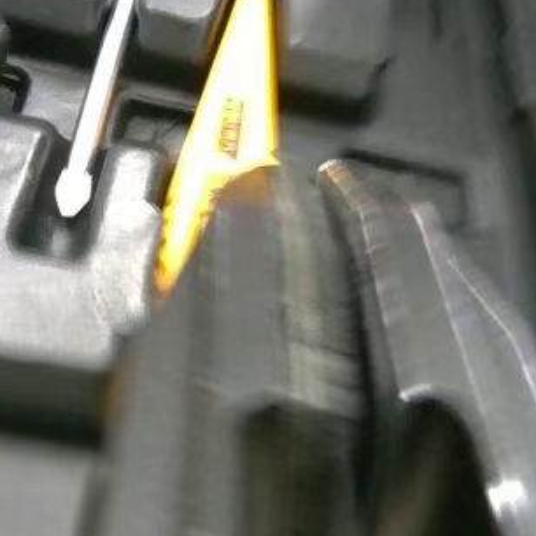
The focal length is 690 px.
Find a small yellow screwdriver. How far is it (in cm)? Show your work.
Location: (235, 128)
Edge pixels: (197, 111), (277, 140)
Apparent span = √((277 − 197)² + (140 − 111)²) = 85 px
Real span ≈ 1.3 cm
Distance = focal length × real span ÷ apparent span = 690 × 1.3 ÷ 85 = 10.6 cm
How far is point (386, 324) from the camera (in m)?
0.061
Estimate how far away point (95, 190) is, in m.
0.098
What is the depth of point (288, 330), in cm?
6.2
